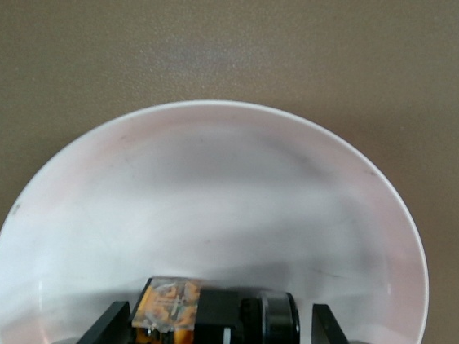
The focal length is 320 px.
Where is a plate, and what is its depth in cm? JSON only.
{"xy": [225, 193], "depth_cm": 13.9}
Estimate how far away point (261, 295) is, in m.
0.141
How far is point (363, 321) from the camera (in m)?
0.155
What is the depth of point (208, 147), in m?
0.131
